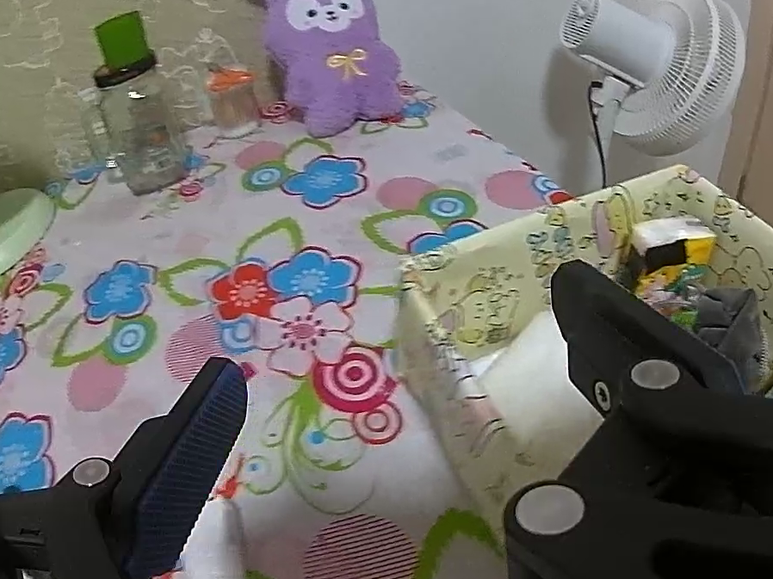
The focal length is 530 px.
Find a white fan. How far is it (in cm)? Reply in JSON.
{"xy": [670, 56], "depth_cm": 70.2}
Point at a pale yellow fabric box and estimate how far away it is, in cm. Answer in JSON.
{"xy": [468, 293], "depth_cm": 27.2}
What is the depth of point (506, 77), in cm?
84.9
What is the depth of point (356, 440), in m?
0.282
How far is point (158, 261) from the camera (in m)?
0.423
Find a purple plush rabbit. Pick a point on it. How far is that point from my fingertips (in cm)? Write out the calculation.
Where the fingertips would meet: at (428, 359), depth ≈ 13.1 cm
Purple plush rabbit: at (330, 52), depth ≈ 55.7 cm
Ahead = object depth − fingertip depth = 55.7 − 13.1 = 42.6 cm
Right of the fingertips ≈ -10.9 cm
Down from the fingertips ≈ -22.0 cm
Straight-line distance = √(ahead² + right² + down²) = √(42.6² + (-10.9)² + (-22.0)²) = 49.2 cm
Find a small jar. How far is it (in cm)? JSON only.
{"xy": [234, 107], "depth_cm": 57.9}
